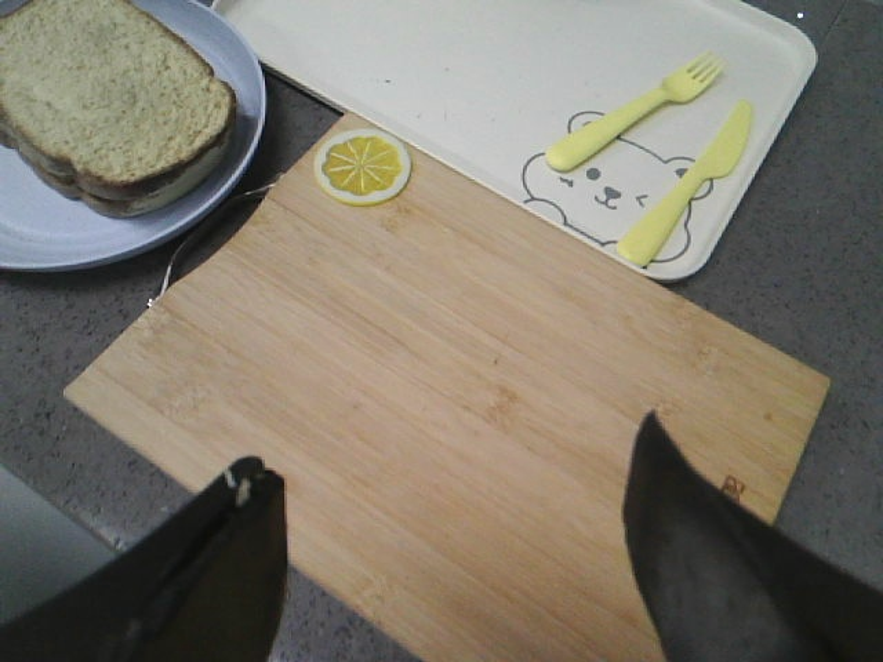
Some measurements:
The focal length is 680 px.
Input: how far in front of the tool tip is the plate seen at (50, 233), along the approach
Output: 29.1 cm
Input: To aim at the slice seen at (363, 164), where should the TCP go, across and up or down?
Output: 5.1 cm to the left, then 1.1 cm up
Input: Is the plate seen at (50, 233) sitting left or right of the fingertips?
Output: Left
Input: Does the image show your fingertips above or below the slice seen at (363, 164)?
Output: Below
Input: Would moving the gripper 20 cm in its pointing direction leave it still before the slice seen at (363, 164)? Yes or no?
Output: Yes
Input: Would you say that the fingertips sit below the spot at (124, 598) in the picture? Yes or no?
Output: No
